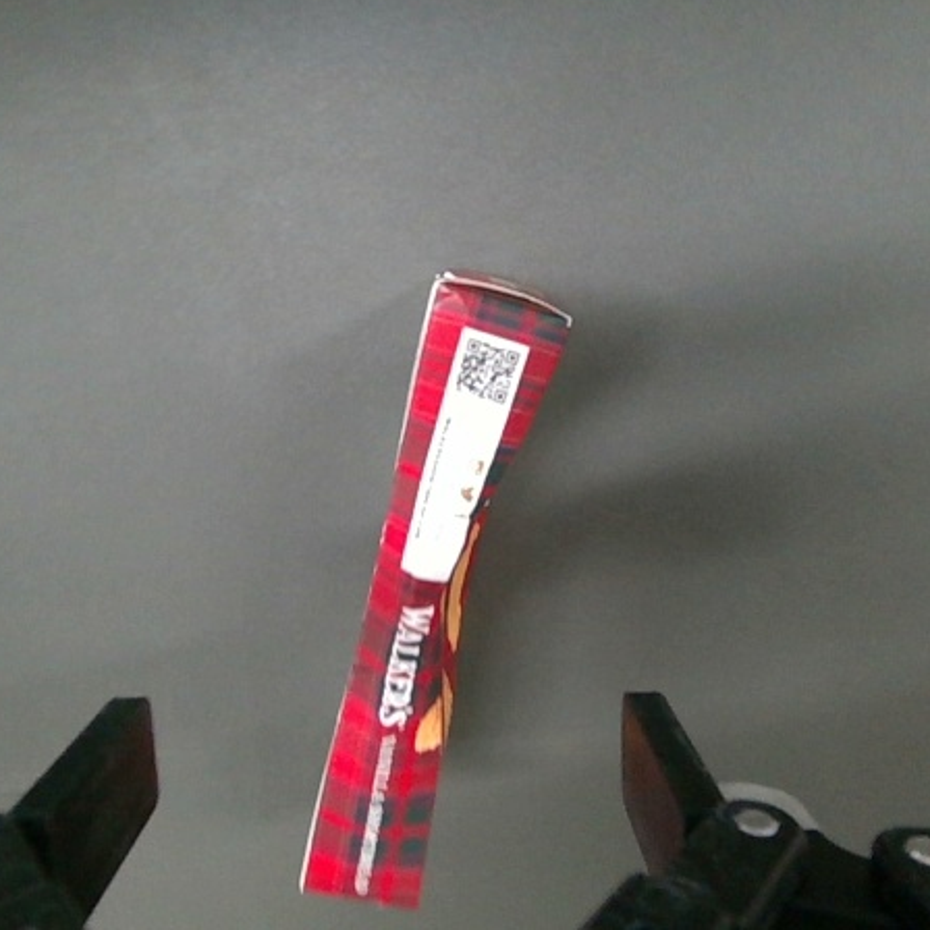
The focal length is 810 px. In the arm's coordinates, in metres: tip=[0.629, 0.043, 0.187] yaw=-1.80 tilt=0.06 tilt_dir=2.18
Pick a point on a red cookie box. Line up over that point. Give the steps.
Red cookie box: pixel (441, 559)
Going straight down, the gripper lands at: (408, 567)
Error right in the image: about 0.010 m
Error up in the image: about 0.002 m
Image right, in the arm's axes = (cos(yaw), sin(yaw)) = (cos(-1.80), sin(-1.80)) = (-0.227, -0.974)
Image up, in the arm's axes = (-sin(yaw), cos(yaw)) = (0.974, -0.227)
Move = error right * image right + error up * image up = 0.010 * (-0.227, -0.974) + 0.002 * (0.974, -0.227) = (0.000, -0.010) m
Goal = tip + move = (0.629, 0.043) + (0.000, -0.010) = (0.629, 0.033) m
Distance to move = sqrt(0.000^2 + (-0.010)^2) = 0.010 m
Already lined up (within 0.02 m)? 0.010 < 0.02, so yes
